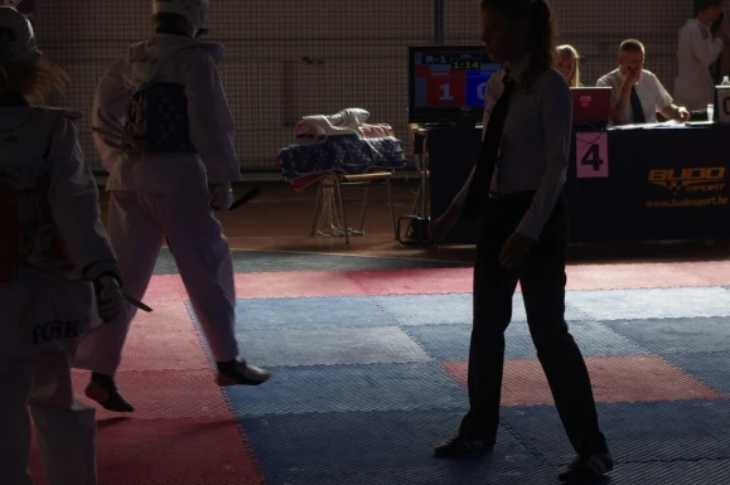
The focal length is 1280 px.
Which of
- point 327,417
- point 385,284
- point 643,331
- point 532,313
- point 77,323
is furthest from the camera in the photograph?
point 385,284

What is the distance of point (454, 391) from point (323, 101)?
922 centimetres

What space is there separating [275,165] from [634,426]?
970 cm

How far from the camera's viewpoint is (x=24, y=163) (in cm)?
323

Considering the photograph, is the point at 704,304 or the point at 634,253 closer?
the point at 704,304

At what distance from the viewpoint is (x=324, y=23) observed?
46.6 feet

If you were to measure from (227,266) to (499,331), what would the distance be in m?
1.32

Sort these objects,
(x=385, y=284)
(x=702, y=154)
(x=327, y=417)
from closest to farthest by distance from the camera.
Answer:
1. (x=327, y=417)
2. (x=385, y=284)
3. (x=702, y=154)

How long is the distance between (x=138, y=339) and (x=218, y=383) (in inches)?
53.8

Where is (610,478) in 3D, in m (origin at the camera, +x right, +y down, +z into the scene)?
(0.81, 0.77, 4.19)

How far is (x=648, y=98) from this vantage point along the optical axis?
413 inches

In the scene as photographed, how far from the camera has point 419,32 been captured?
14.4m

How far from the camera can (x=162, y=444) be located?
4.64 metres

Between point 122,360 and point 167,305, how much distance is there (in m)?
1.42

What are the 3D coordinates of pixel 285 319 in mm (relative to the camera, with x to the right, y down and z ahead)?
(-432, 419, 6970)

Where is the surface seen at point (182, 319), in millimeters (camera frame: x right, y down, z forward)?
(-994, 418, 6966)

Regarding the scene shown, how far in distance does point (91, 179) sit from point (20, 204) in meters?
0.20

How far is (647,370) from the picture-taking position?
18.7 ft

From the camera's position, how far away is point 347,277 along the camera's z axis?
840 cm

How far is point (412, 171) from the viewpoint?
14571 mm

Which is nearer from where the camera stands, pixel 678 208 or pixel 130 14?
pixel 678 208

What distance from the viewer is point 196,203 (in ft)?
16.2

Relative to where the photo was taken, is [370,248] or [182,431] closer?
[182,431]
